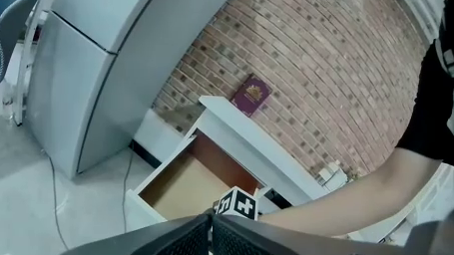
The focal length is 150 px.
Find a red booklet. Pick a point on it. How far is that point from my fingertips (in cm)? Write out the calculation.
Where the fingertips would meet: at (216, 211), depth ≈ 11.0 cm
Red booklet: at (250, 94), depth ≈ 84.0 cm
Ahead = object depth - fingertip depth = 84.0 - 11.0 = 73.0 cm
Right of the fingertips ≈ 25.3 cm
Down from the fingertips ≈ -33.9 cm
Straight-line distance = sqrt(ahead^2 + right^2 + down^2) = sqrt(73.0^2 + 25.3^2 + (-33.9)^2) = 84.4 cm
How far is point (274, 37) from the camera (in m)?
0.747
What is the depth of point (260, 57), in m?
0.802
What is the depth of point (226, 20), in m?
0.765
